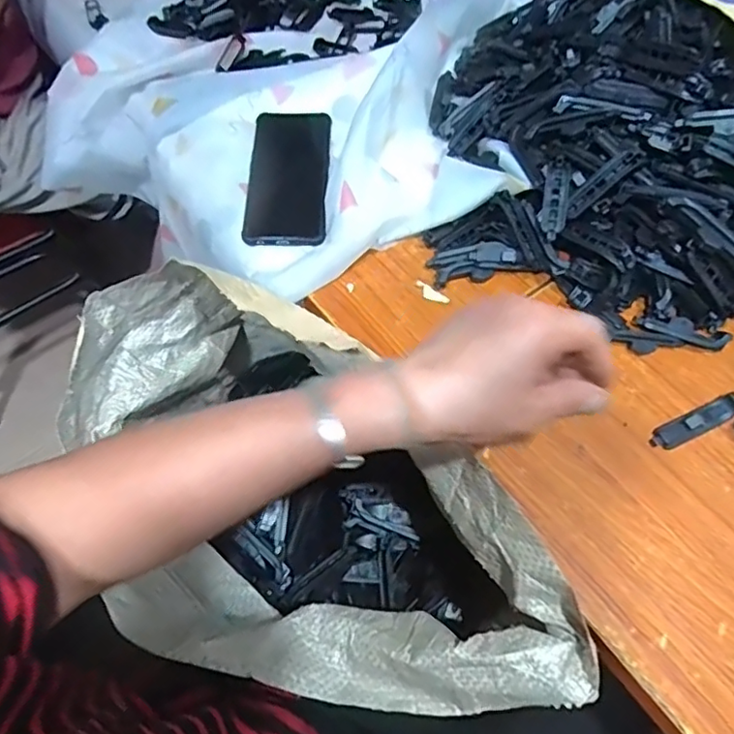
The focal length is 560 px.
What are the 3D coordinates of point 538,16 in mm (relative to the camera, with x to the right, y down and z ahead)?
(182, -370, 595)

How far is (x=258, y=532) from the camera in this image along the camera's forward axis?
48.3 centimetres

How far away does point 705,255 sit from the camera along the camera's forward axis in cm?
40.8

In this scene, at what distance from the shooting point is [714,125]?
417 mm

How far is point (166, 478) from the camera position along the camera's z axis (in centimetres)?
29.0

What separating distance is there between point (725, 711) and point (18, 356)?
1223 millimetres

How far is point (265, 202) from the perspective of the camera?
1.741 ft

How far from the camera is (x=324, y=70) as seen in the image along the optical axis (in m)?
0.588

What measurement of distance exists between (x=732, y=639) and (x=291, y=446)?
30.7 centimetres

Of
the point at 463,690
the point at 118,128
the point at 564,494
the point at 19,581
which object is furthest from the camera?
the point at 118,128

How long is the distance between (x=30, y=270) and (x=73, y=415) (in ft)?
1.915

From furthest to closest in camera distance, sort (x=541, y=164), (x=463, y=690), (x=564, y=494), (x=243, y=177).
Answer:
1. (x=243, y=177)
2. (x=541, y=164)
3. (x=564, y=494)
4. (x=463, y=690)

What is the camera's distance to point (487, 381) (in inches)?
11.31

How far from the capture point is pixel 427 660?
13.47 inches

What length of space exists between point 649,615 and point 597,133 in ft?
1.186

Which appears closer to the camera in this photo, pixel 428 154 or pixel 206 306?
pixel 206 306

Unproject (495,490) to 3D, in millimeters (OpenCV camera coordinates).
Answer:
(81, 78, 357)

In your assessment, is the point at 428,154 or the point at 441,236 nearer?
the point at 441,236

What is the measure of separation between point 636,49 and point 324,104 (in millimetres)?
287

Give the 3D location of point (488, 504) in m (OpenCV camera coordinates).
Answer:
(0.079, 0.090, 0.365)

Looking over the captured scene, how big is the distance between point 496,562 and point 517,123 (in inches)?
14.65

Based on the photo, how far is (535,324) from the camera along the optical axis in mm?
291

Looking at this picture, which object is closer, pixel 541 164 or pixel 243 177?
pixel 541 164
